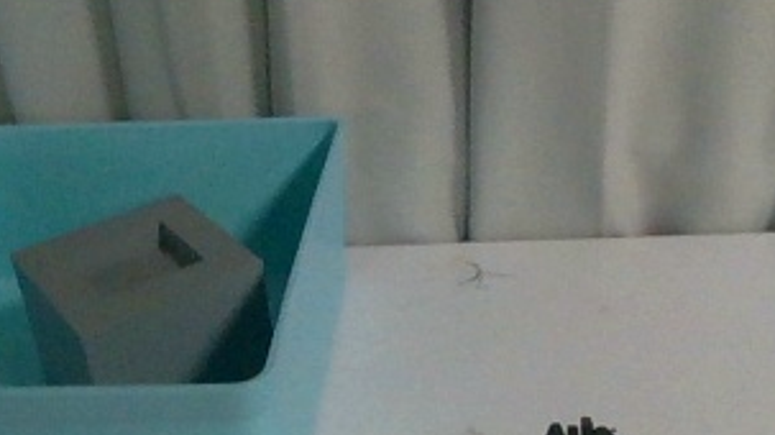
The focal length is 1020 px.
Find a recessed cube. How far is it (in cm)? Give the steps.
Position in the image: (152, 295)
Opposite edges: (36, 335), (263, 272)
Size in the image = √((263 - 36)² + (335 - 272)²) = 236 px
True size ≈ 11.5 cm
Distance from the camera = focal length · true size / size in the image = 1020 · 11.5 / 236 = 49.7 cm
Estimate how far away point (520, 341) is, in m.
0.566
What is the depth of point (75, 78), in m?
0.587
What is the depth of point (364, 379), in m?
0.541
